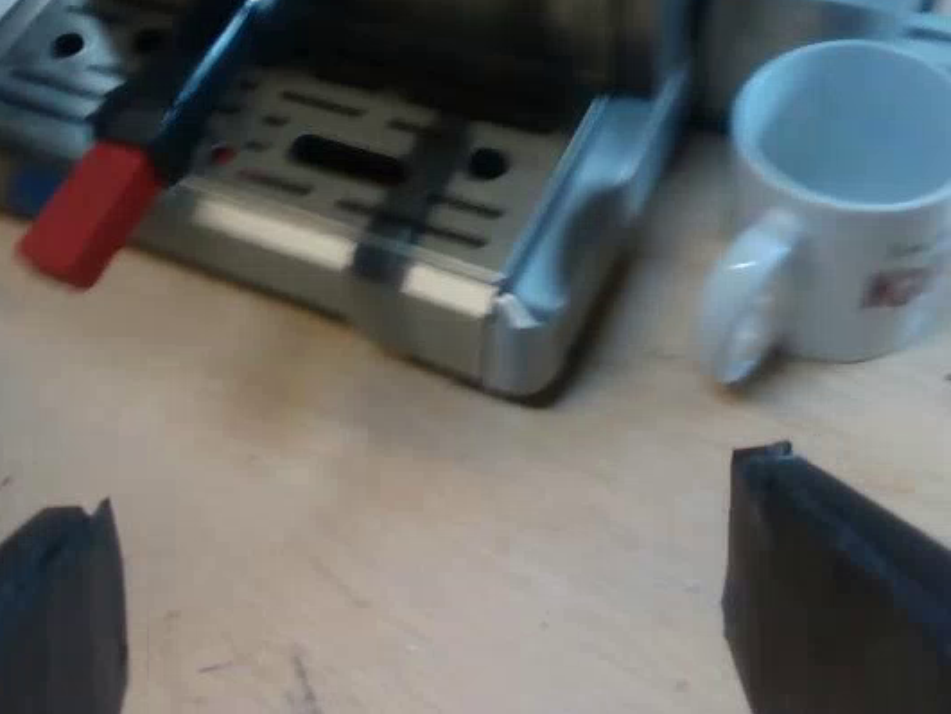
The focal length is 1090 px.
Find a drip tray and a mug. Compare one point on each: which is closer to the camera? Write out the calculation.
Drip tray: at (341, 203), depth: about 44.3 cm
Mug: at (853, 212), depth: about 35.8 cm
Compare the depths: 35.8 < 44.3
Answer: mug
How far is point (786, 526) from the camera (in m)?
0.097
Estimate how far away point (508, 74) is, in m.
0.470
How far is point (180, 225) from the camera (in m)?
0.465
